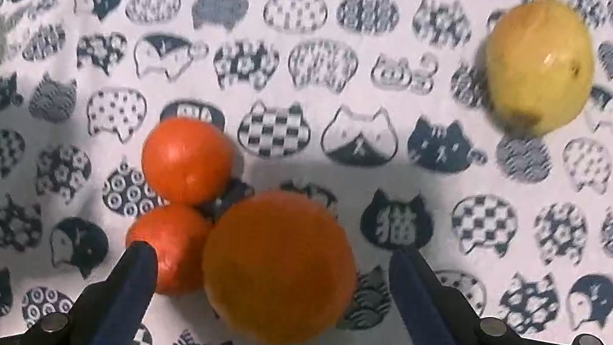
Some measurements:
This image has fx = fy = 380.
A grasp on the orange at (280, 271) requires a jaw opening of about 60 millimeters.
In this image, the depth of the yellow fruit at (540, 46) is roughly 148 millimeters.
